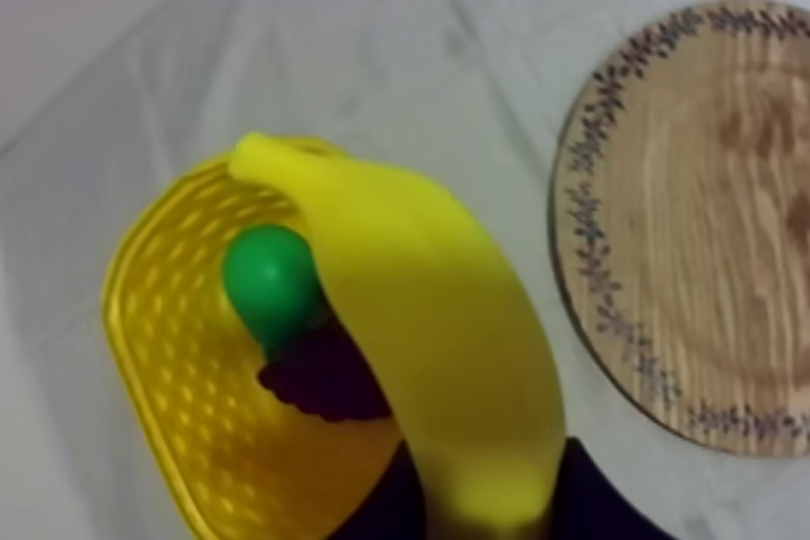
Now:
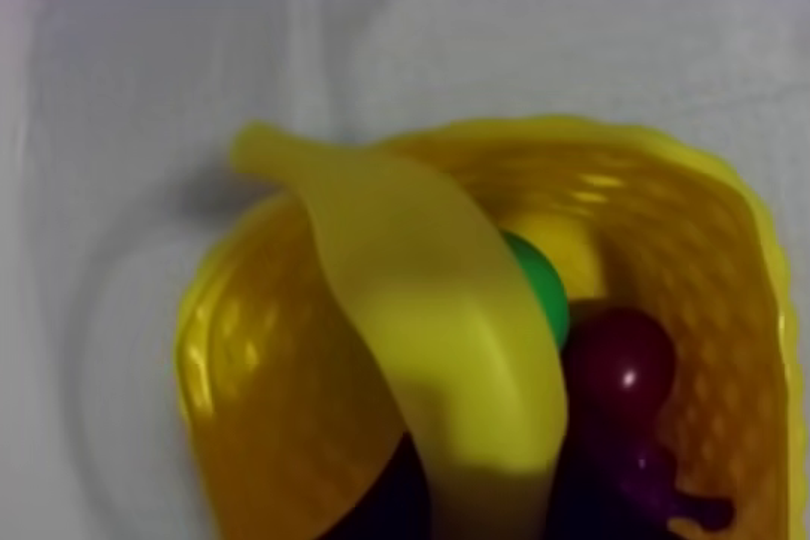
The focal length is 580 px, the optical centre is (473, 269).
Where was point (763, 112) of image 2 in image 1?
[425, 102]
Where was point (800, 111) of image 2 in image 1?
[452, 90]
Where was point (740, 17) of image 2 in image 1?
[399, 47]
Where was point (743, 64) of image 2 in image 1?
[405, 77]
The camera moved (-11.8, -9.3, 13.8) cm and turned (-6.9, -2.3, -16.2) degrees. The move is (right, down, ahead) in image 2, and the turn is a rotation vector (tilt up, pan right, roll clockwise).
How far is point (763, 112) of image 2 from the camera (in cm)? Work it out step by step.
Match in image 1: (425, 102)
Lens distortion: too large to triangulate
Depth by eye: about 24.8 cm
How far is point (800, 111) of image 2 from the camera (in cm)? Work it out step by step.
Match in image 1: (452, 90)
Lens distortion: too large to triangulate
Depth by eye: about 24.4 cm
